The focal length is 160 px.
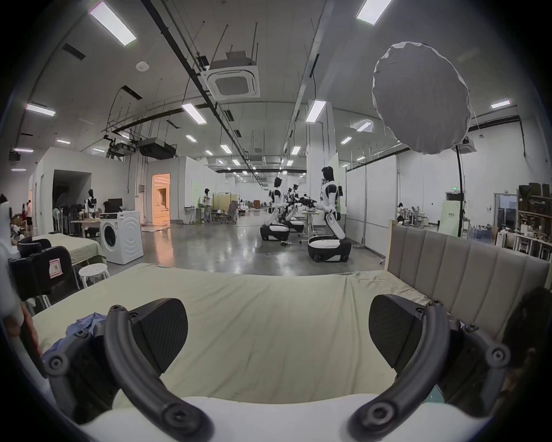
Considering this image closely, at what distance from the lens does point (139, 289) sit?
674mm

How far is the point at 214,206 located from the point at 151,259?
5569 millimetres

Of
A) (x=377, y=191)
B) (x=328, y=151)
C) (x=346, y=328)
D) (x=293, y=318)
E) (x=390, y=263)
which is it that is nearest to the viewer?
(x=346, y=328)

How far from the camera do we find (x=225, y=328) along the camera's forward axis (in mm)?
526

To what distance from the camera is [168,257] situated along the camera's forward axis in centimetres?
256.0

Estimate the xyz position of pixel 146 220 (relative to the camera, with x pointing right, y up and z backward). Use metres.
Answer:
(-6.297, 0.054, -6.359)

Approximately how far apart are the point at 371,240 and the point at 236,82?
410.0 centimetres

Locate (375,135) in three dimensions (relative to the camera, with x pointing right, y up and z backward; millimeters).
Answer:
(5287, 4547, -6854)

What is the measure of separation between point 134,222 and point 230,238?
2.55 m

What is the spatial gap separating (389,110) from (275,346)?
1618mm

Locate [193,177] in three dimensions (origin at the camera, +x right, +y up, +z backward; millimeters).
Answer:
(-3969, 2098, -7125)

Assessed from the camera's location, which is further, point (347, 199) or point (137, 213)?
point (347, 199)

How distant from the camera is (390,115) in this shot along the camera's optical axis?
0.90 metres

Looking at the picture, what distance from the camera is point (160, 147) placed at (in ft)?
17.09

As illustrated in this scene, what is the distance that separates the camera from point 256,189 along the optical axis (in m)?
8.02

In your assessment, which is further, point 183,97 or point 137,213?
point 183,97

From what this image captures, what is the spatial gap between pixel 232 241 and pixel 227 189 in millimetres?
4699

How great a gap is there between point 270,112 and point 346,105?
10.918ft

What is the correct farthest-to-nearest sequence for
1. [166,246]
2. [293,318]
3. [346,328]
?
[166,246] > [293,318] > [346,328]

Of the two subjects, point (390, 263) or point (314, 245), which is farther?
point (314, 245)

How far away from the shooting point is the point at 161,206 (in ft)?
22.24

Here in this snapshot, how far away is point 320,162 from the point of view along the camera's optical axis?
5.95m

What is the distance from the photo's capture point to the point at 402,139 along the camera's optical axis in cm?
93.3
